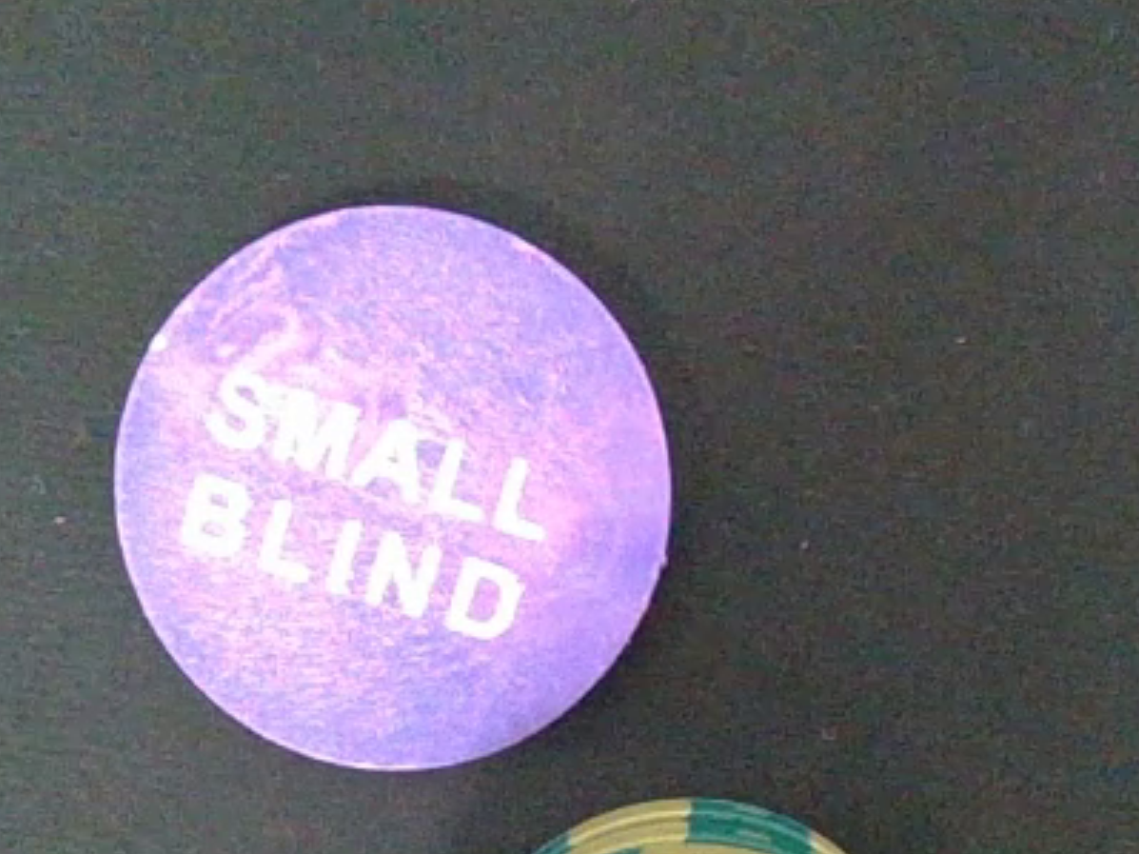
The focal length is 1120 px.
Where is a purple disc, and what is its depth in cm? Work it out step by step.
Location: (395, 484)
Endpoints: (195, 289), (589, 683)
Span in the image = sqrt((589 - 195)^2 + (683 - 289)^2) = 557 px
Real span: about 4.6 cm
Depth = focal length * real span / span in the image = 1120 * 4.6 / 557 = 9.2 cm
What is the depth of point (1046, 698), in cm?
9.5
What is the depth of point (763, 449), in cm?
9.5
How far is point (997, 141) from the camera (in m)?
0.09
